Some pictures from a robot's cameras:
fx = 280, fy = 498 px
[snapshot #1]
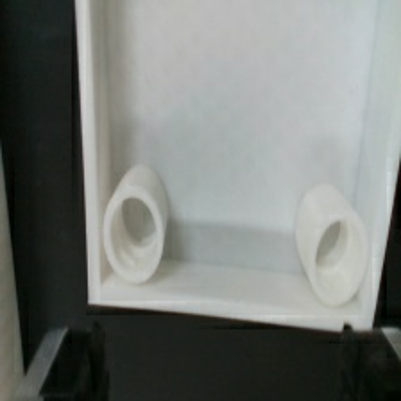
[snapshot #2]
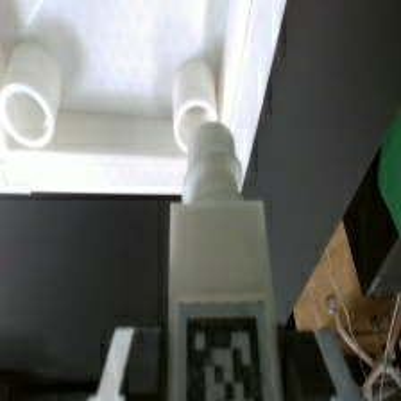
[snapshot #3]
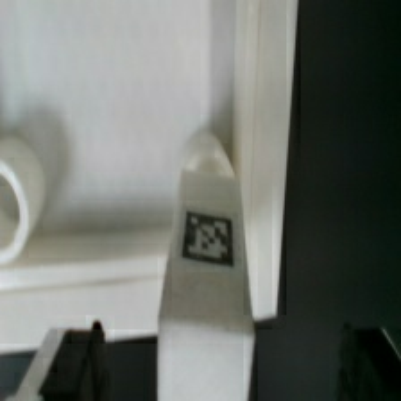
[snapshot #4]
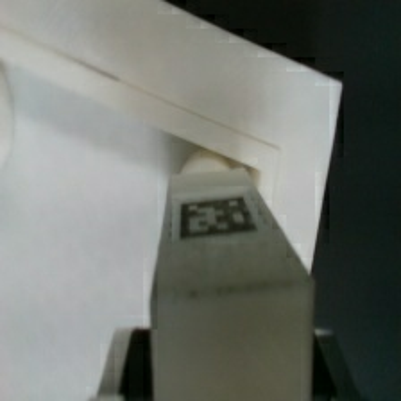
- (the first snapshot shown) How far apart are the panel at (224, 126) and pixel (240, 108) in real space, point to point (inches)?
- 0.4 inches
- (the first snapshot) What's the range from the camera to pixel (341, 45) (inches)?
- 6.5 inches
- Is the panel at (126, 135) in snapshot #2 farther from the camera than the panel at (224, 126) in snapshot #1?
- Yep
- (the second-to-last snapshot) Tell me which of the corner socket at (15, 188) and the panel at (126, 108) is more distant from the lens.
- The panel
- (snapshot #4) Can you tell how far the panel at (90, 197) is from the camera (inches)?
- 5.7 inches
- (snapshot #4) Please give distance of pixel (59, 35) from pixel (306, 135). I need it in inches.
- 4.1 inches
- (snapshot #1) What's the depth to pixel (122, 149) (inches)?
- 6.8 inches
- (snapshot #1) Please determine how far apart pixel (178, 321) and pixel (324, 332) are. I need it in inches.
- 4.1 inches
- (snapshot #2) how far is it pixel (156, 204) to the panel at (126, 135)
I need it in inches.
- 3.0 inches
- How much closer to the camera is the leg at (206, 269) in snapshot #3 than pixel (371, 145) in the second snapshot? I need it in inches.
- 7.0 inches
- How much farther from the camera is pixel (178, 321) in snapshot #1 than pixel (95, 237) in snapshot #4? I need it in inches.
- 1.9 inches
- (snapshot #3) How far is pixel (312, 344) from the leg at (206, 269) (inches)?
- 6.4 inches
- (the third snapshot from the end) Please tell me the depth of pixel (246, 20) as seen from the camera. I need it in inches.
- 6.7 inches
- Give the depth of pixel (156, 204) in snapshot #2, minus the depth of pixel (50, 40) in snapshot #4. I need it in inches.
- 6.8 inches
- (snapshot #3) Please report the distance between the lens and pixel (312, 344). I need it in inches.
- 9.1 inches
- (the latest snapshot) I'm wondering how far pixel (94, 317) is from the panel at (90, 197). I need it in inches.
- 1.5 inches
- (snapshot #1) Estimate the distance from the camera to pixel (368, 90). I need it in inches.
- 6.6 inches
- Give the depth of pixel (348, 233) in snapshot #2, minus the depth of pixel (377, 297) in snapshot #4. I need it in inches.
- 40.7 inches
